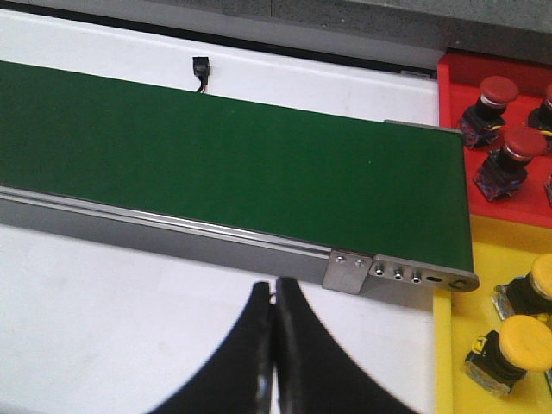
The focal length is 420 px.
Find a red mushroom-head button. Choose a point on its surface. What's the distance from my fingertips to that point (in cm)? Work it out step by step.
Where the fingertips would meet: pixel (283, 313), depth: about 11.7 cm
Red mushroom-head button: pixel (498, 90), depth: about 43.3 cm
Ahead = object depth - fingertip depth = 43.3 - 11.7 = 31.6 cm
Right of the fingertips: about 22.5 cm
Down from the fingertips: about -14.0 cm
Total distance = sqrt(ahead^2 + right^2 + down^2) = sqrt(31.6^2 + 22.5^2 + (-14.0)^2) = 41.2 cm
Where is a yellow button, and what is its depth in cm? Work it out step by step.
Pixel: (526, 338)
Edges: (525, 316), (525, 369)
Size in pixels = 369 - 316 = 53 px
Actual size: about 3.6 cm
Distance = focal length * actual size / size in pixels = 420 * 3.6 / 53 = 28.5 cm
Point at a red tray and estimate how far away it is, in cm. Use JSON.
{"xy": [461, 71], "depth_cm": 53.9}
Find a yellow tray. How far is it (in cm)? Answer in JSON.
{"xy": [506, 246], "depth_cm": 41.1}
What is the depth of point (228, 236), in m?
0.346
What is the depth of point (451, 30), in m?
0.491
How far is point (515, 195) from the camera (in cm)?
44.8
